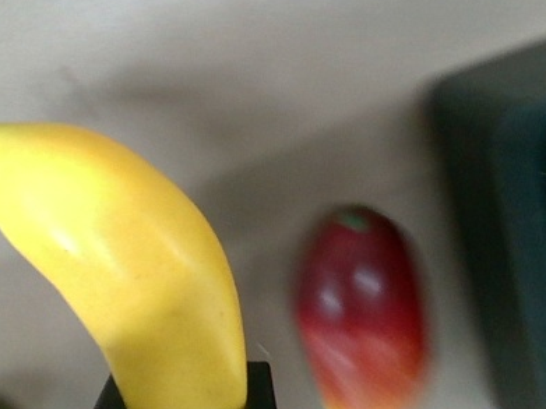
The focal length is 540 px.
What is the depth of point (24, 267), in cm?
28.5
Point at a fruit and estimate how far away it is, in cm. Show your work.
Location: (359, 311)
Opposite edges: (299, 329), (422, 310)
Size in the image = √((422 - 299)² + (329 - 310)²) = 124 px
Real size ≈ 5.6 cm
Depth = focal length · real size / size in the image = 540 · 5.6 / 124 = 24.4 cm
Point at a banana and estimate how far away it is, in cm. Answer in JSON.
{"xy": [97, 218], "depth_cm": 13.5}
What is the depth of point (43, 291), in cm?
29.1
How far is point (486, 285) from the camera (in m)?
0.25
